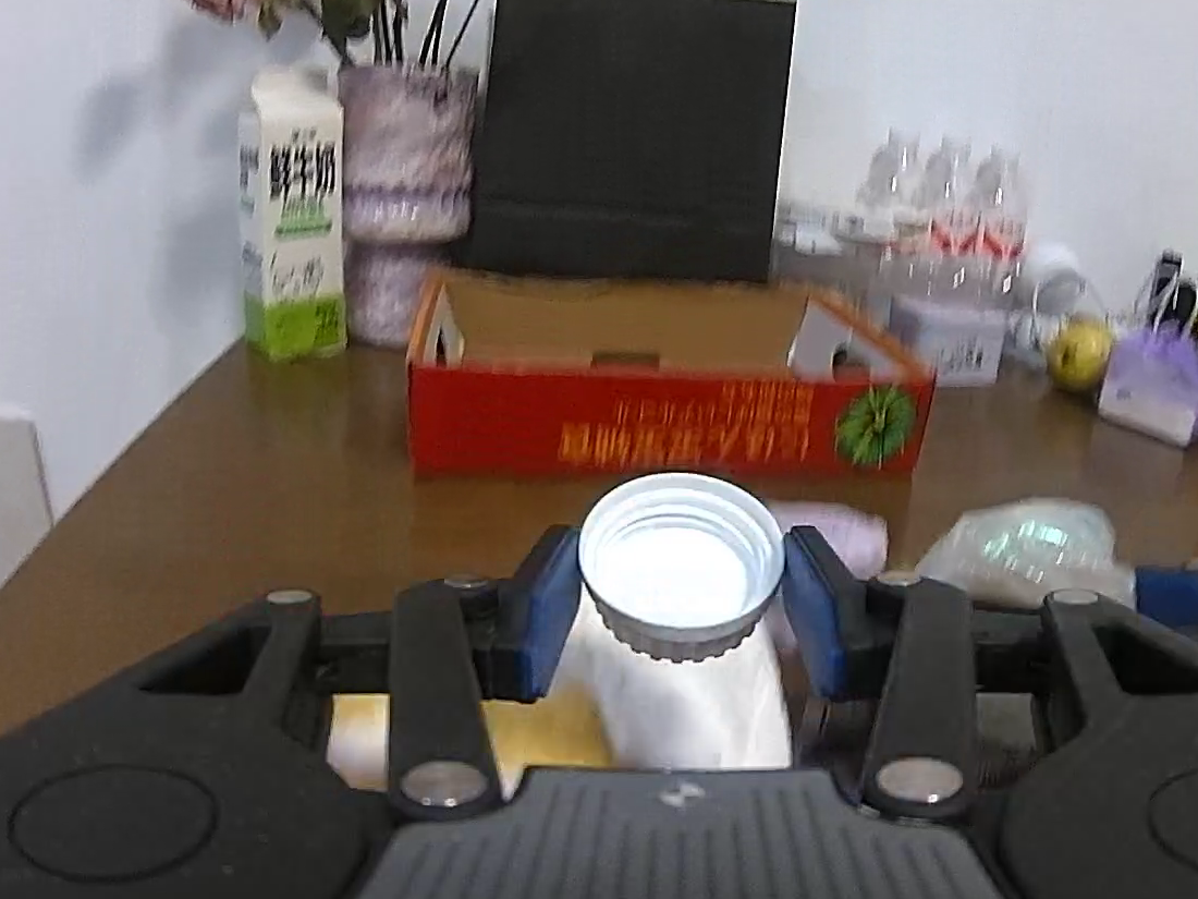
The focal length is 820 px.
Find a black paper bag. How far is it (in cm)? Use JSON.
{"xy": [631, 129], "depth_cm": 65.7}
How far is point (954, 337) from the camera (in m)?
0.727
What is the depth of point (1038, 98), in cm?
81.8
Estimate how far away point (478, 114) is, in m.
0.652
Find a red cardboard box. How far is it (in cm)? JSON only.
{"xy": [527, 374], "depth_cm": 44.3}
